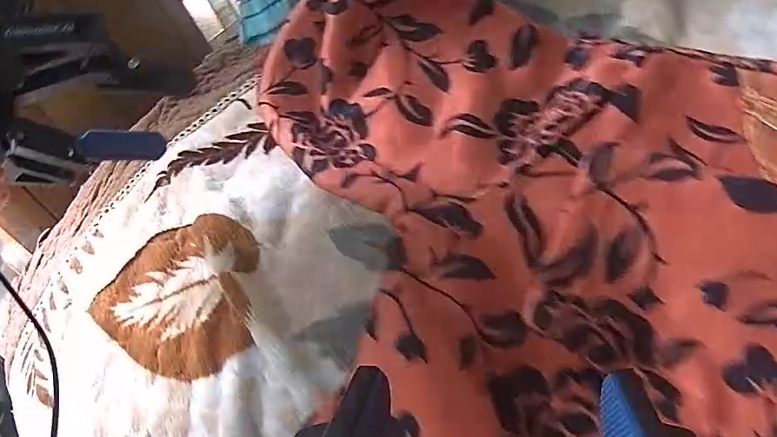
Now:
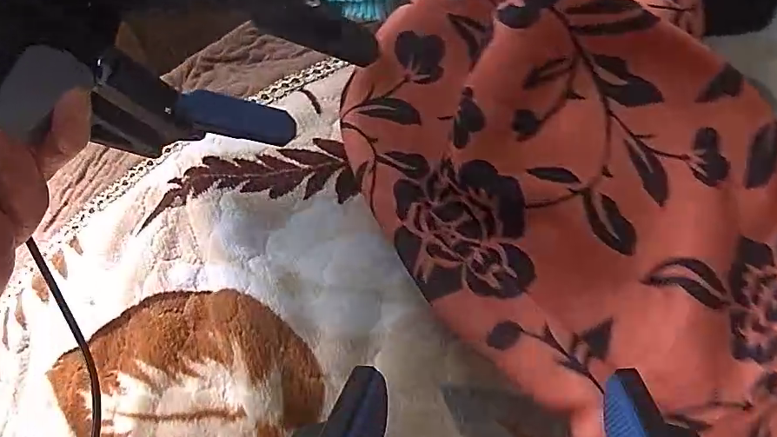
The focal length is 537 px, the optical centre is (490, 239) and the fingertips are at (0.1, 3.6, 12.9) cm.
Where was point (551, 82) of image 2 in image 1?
[369, 41]
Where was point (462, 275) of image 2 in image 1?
[329, 161]
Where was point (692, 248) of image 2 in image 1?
[466, 109]
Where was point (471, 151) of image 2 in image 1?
[330, 95]
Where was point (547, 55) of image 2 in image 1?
[360, 25]
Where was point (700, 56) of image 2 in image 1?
out of view
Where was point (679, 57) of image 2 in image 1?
[445, 2]
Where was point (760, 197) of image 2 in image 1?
[522, 72]
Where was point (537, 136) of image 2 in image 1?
[367, 75]
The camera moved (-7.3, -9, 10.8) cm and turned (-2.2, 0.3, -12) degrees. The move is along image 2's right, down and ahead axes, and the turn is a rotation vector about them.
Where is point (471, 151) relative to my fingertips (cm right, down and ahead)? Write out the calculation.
Same point in image 1: (330, 95)
Lens distortion: too large to triangulate
Depth by eye: about 19.9 cm
Right of the camera = (x - centre x) * depth / focal length = (471 - 490) * 19.9 / 537 = -0.7 cm
Down from the camera = (y - centre y) * depth / focal length = (151 - 239) * 19.9 / 537 = -3.3 cm
Offset = (right, down, depth) - fingertips = (-0.7, -3.3, 19.9) - (0.1, 3.6, 12.9) = (-0.8, -6.9, 7.0) cm
Between the fingers? no
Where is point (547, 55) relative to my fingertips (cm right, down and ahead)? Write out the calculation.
Same point in image 1: (360, 25)
Lens distortion: too large to triangulate
Depth by eye: about 19.0 cm
Right of the camera: about 2.1 cm
Down from the camera: about -6.8 cm
Offset = (right, down, depth) - fingertips = (2.1, -6.8, 19.0) - (0.1, 3.6, 12.9) = (2.0, -10.4, 6.1) cm
Between the fingers? no
